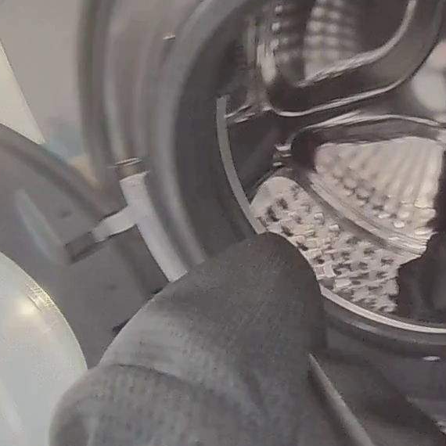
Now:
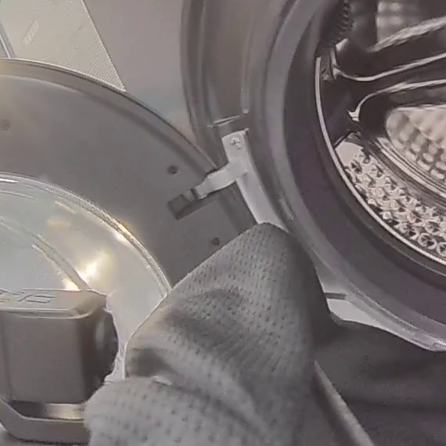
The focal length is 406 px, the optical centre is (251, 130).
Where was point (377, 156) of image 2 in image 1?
[307, 192]
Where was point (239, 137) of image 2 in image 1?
[138, 180]
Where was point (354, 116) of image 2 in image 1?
[284, 151]
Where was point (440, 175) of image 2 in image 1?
[374, 211]
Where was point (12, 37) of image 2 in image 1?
out of view
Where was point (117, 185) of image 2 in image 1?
[10, 228]
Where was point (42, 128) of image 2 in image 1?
out of view
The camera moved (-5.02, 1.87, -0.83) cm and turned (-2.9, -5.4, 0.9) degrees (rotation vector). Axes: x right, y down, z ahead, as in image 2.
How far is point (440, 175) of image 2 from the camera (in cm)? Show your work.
Same point in image 1: (374, 211)
Lens distortion: too large to triangulate
Depth ≈ 53.5 cm
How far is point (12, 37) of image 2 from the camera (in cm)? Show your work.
Same point in image 1: out of view, so can't triangulate
Depth ≈ 219.0 cm
